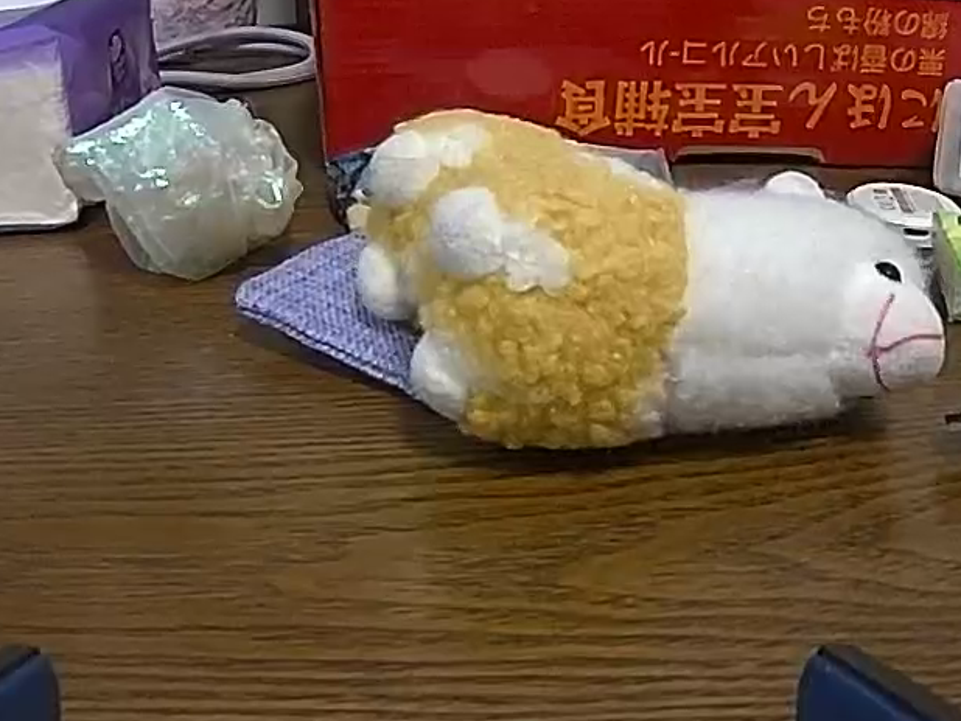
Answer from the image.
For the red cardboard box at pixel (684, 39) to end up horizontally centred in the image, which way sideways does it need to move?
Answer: left
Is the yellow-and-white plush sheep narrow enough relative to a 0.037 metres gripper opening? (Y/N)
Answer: N
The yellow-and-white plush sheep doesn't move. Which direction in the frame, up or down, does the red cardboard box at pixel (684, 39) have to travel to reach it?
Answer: down
